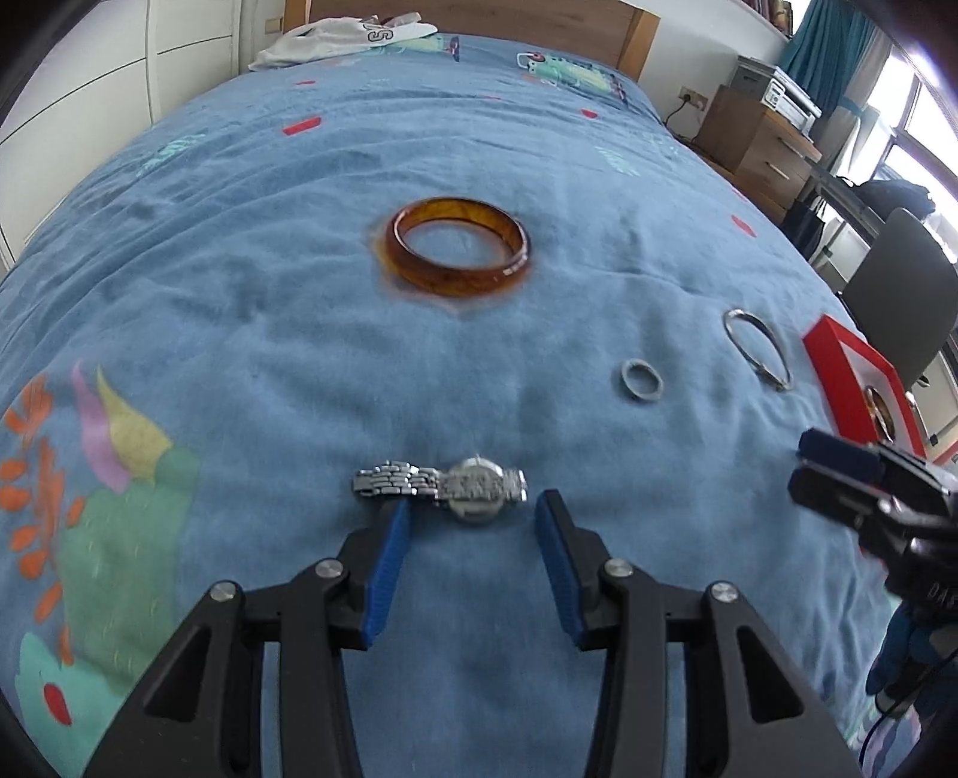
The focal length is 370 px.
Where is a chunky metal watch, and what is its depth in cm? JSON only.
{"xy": [477, 487], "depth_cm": 11.9}
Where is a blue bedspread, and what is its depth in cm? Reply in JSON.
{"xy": [211, 347], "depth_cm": 12.3}
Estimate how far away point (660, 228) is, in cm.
24.5
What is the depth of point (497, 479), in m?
0.122
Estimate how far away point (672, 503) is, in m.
0.127
